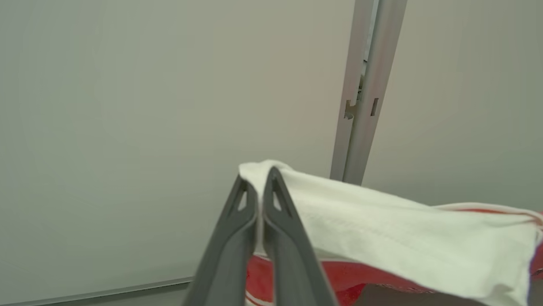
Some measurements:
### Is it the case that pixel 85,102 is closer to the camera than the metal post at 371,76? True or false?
true

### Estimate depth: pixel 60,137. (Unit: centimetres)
41.8 centimetres

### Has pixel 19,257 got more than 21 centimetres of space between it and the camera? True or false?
true

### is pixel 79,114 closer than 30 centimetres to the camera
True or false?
false

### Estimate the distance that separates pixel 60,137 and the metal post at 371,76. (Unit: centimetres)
52.0 centimetres

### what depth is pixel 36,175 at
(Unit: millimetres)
442 millimetres

